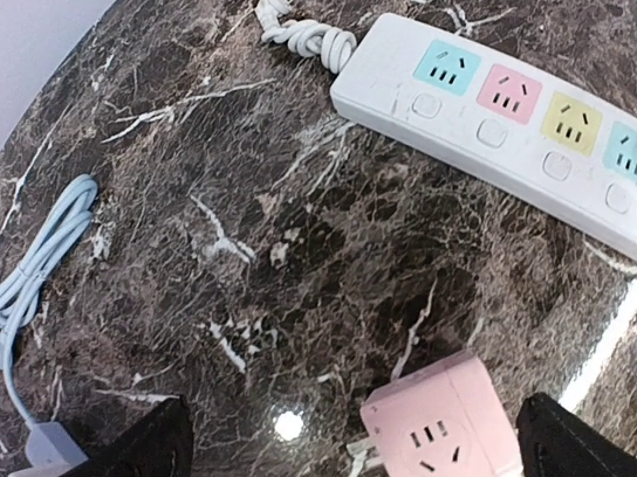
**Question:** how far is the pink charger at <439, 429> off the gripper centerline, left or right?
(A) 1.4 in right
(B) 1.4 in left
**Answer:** (A)

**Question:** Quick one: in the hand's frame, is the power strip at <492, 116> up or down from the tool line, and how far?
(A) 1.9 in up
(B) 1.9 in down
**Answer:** (A)

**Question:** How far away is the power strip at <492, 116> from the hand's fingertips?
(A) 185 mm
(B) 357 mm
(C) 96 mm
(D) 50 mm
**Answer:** (A)

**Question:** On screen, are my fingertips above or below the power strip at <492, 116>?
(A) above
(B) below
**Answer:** (B)

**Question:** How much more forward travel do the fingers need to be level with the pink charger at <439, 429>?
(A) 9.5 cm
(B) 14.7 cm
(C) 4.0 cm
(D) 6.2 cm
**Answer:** (C)

